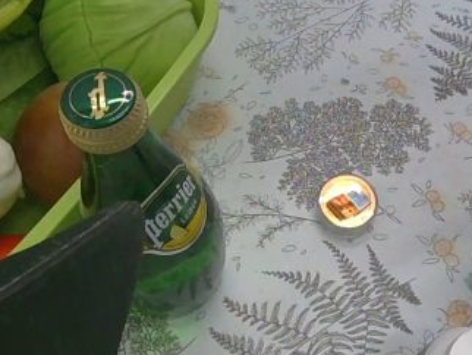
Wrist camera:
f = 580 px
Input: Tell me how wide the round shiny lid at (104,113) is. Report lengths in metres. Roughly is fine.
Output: 0.03 m.
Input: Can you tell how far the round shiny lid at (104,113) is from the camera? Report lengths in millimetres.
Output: 189 mm.
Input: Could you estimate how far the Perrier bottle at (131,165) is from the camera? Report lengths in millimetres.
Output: 215 mm.
